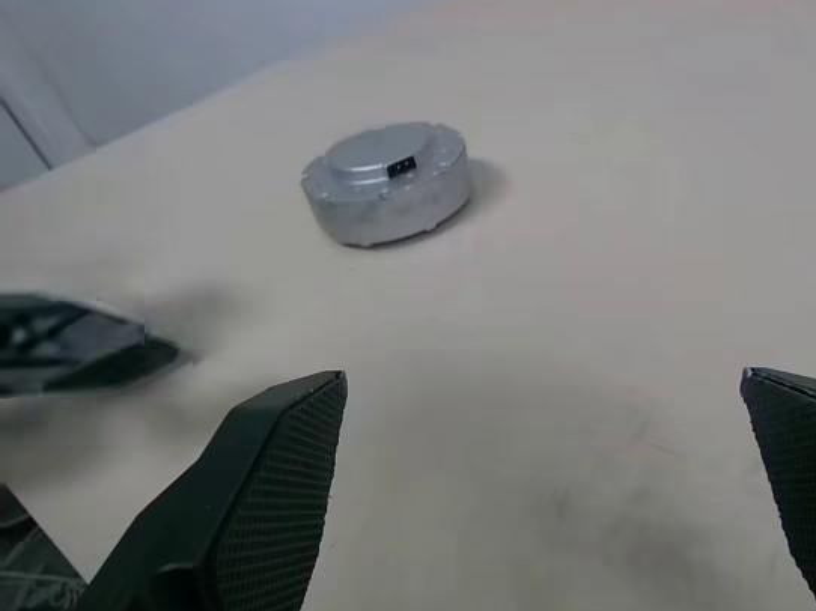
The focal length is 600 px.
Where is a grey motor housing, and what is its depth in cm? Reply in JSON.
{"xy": [393, 181], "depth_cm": 30.1}
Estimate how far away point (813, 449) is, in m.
0.082
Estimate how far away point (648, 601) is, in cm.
14.6
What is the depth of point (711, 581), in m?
0.144
